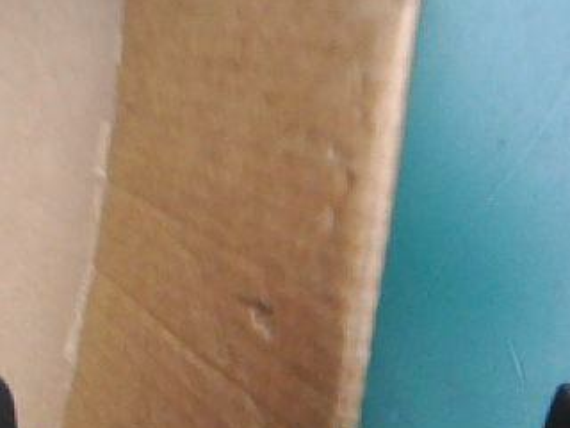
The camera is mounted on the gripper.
**Quick one: depth of the spot at [52, 316], in cm?**
approx. 24 centimeters

**Quick one: depth of the spot at [517, 359], in cm?**
approx. 22 centimeters

**Quick one: depth of the spot at [100, 104], in cm?**
approx. 23 centimeters

**Quick one: depth of the spot at [47, 296], in cm?**
approx. 24 centimeters

**Quick one: depth of the spot at [109, 22], in cm?**
approx. 23 centimeters

**Quick one: depth of the spot at [499, 157], in cm?**
approx. 22 centimeters

